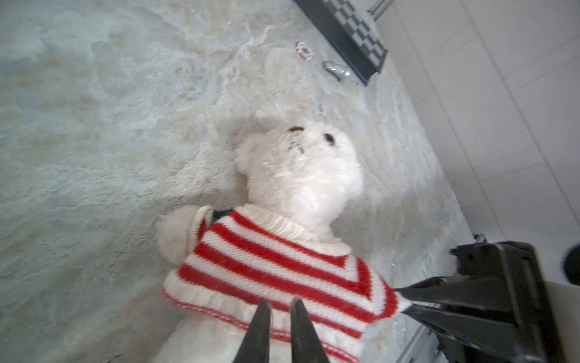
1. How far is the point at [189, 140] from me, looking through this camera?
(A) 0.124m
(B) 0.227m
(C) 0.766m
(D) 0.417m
(B) 0.227m
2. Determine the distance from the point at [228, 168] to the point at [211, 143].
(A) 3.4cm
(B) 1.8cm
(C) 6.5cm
(A) 3.4cm
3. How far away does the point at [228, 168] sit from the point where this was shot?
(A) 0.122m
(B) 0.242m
(B) 0.242m
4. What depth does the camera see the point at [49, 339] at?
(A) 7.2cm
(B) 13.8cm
(B) 13.8cm
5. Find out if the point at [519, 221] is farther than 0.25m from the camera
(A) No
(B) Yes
(B) Yes
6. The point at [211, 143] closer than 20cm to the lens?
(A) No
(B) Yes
(A) No
